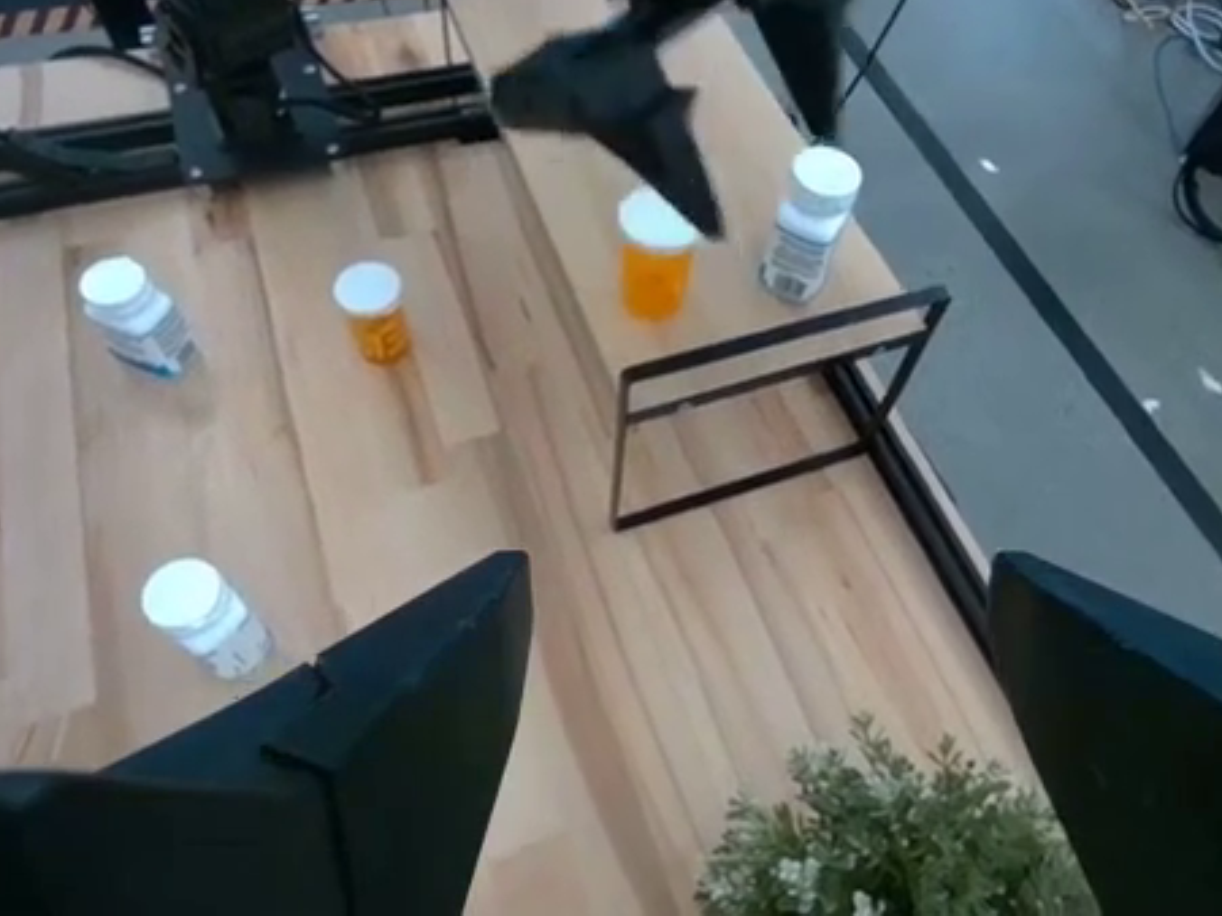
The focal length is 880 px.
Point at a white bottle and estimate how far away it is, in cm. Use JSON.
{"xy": [816, 207], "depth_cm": 47.7}
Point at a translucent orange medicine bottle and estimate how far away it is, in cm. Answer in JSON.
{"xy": [659, 239], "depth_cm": 46.5}
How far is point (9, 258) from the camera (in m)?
0.66
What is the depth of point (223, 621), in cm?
47.8
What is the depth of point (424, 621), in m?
0.08
